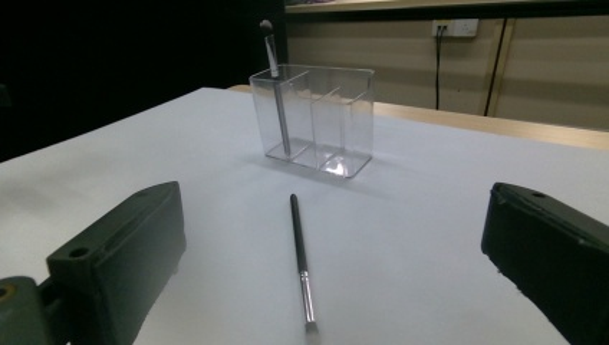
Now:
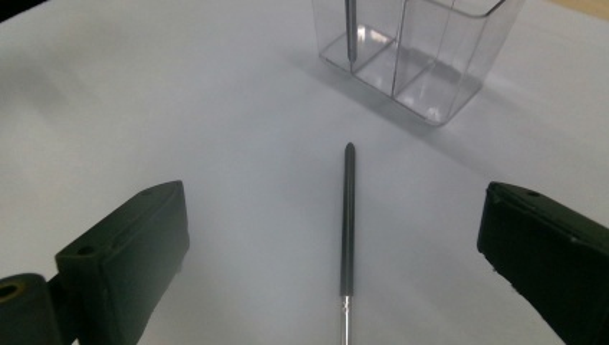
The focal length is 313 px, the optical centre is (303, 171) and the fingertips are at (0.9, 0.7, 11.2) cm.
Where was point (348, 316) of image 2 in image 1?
[308, 282]
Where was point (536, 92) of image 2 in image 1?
[404, 157]
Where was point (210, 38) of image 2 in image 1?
[183, 156]
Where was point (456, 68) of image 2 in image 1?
[353, 150]
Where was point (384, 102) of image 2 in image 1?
[313, 173]
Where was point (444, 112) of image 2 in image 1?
[351, 170]
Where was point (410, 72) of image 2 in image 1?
[326, 156]
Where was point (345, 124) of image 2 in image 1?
[288, 186]
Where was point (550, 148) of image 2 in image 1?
[421, 180]
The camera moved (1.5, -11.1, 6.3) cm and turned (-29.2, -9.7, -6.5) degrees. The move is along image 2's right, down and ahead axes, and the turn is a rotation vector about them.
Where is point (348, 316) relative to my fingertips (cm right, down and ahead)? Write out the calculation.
Match in image 1: (308, 282)
Lens distortion: small
Corrected for the turn = (308, 282) rotated by (29.2, 9.7, 6.5) degrees = (358, 121)
Disparity in y = 121 − 316 = -195 px
Pixels from centre = 121 − 171 = -50 px
Depth = (focal length × move down − pixels from centre × move ahead) ÷ disparity = (313 × (-11.1) − (-50) × 6.3) ÷ (-195) = (-3474.3 − (-315)) ÷ (-195) = -3159.3 ÷ (-195) = 16.2 cm
Right of the camera = (x − centre x) × depth ÷ focal length = (348 − 303) × 16.2 ÷ 313 = 2.3 cm
Down from the camera = (y − centre y) × depth ÷ focal length = (316 − 171) × 16.2 ÷ 313 = 7.5 cm
From the fingertips = (right, down, depth) − fingertips = (2.3, 7.5, 16.2) − (0.9, 0.7, 11.2) = (1.4, 6.8, 5.0) cm
Between the fingers? no
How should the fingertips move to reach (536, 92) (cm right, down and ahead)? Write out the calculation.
Match in image 1: (404, 157)
Lens distortion: small
Corrected for the turn = (404, 157) rotated by (29.2, 9.7, 6.5) degrees = (503, -12)
Disparity in y = -12 − 92 = -104 px
Pixels from centre = -12 − 171 = -183 px
Depth = (focal length × move down − pixels from centre × move ahead) ÷ disparity = (313 × (-11.1) − (-183) × 6.3) ÷ (-104) = (-3474.3 − (-1152.9)) ÷ (-104) = -2321.4 ÷ (-104) = 22.3 cm
Right of the camera ≈ 16.8 cm
Down from the camera ≈ -5.7 cm
From the fingertips = (right, down, depth) − fingertips = (16.8, -5.7, 22.3) − (0.9, 0.7, 11.2) = (15.9, -6.4, 11.1) cm
Between the fingers? no
